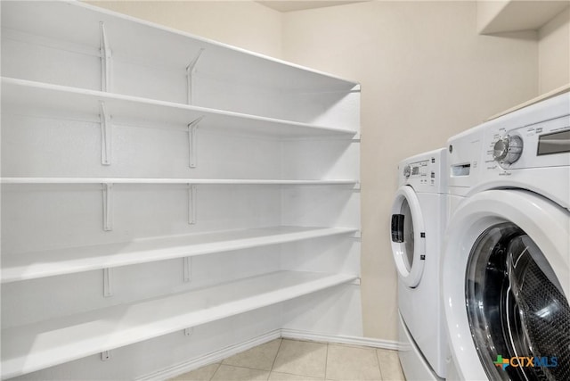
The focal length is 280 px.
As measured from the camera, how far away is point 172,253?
1315 mm

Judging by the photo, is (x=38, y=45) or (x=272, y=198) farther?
(x=272, y=198)

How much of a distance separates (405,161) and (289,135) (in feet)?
2.68

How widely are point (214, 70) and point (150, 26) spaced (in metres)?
0.50

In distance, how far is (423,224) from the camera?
1209 mm

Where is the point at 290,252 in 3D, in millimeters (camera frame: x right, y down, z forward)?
(43, 468, 2129)

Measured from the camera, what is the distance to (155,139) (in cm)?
159

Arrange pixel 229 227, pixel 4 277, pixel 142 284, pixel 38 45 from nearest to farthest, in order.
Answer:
pixel 4 277 → pixel 38 45 → pixel 142 284 → pixel 229 227

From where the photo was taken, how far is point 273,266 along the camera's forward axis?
2.10 metres

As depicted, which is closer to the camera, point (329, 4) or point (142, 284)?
point (142, 284)

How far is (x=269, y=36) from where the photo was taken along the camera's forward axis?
80.4 inches

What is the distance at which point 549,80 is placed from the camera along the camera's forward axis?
66.5 inches

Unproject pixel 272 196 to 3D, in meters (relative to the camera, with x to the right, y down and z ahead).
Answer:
(-0.09, 0.05, 2.08)

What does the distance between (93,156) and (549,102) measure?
66.9 inches

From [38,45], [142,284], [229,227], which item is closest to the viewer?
[38,45]

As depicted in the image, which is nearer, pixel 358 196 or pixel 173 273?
pixel 173 273

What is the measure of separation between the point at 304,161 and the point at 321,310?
1.09 meters

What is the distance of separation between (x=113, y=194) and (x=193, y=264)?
23.6 inches

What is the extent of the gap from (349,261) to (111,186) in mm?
1563

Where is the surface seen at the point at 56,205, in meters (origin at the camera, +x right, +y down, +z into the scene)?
(-1.07, 0.07, 1.33)

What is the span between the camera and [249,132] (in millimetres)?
1913

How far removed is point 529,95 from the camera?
5.85 feet

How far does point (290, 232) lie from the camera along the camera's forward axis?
6.11 ft
